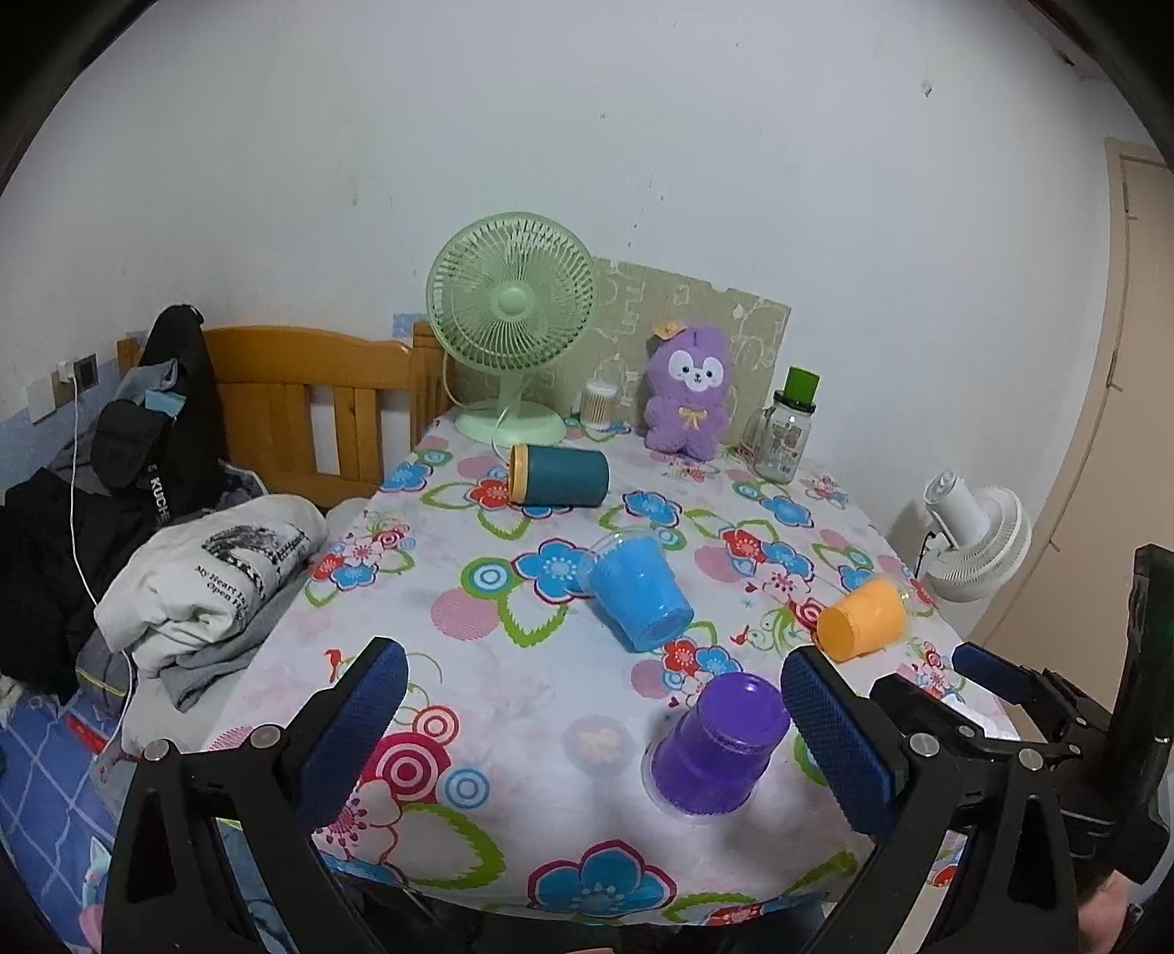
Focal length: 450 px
(1) I want a half-size crop that excludes the orange cup at (x=863, y=618). Which half do I discard, right or left?
Solution: right
(2) Dragging a cursor across the photo from the left edge to the right edge, which would it pass first, the dark teal cup at (x=562, y=475) or the green lid?
Solution: the dark teal cup
(3) With y measured upward from the image's bottom edge, is the y of the purple cup at (x=716, y=742) less than the y of the green lid?
Solution: yes
(4) Assuming they are the same real size, which would fill more of this camera's frame, the blue cup at (x=640, y=591) or the green lid?
Solution: the blue cup
(5) To help a person at the camera spot the orange cup at (x=863, y=618), should I tell them it's left or right of the green fan?
Solution: right
(6) If a robot asked for the item further left, in the camera's view, chose wrongly, which did it take, the green fan or the green lid?
Solution: the green lid
